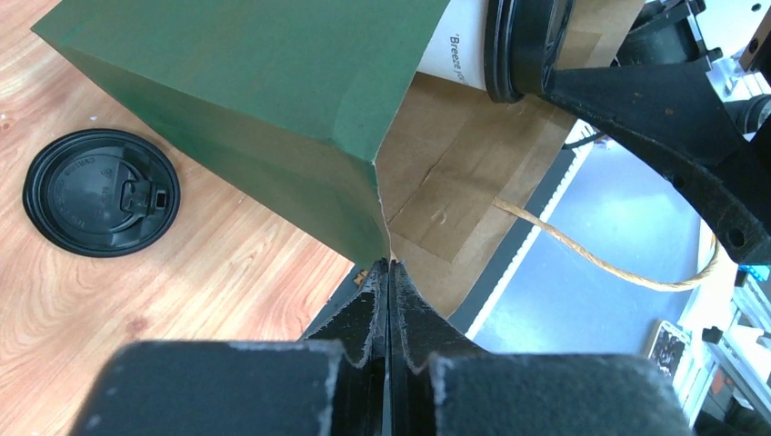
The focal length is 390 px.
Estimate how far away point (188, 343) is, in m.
0.04
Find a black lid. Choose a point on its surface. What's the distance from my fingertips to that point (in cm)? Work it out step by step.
Where the fingertips would meet: pixel (389, 267), depth ≈ 14.9 cm
Black lid: pixel (103, 183), depth ≈ 28.2 cm
Ahead = object depth − fingertip depth = 28.2 − 14.9 = 13.3 cm
Right of the fingertips ≈ -20.8 cm
Down from the fingertips ≈ -4.5 cm
Distance = √(ahead² + right² + down²) = √(13.3² + (-20.8)² + (-4.5)²) = 25.1 cm
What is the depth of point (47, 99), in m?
0.28
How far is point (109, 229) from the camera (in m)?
0.28
